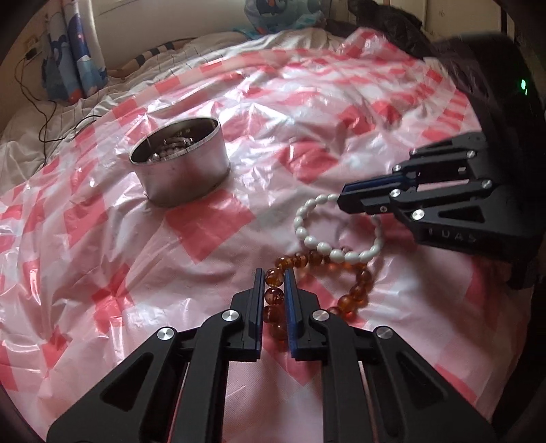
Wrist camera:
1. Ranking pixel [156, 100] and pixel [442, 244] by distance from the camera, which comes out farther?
Pixel [156, 100].
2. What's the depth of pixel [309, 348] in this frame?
6.3 centimeters.
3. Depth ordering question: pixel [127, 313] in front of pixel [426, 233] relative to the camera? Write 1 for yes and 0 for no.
0
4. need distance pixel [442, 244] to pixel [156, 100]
47.1 centimeters.
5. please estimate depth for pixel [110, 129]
28.7 centimeters.
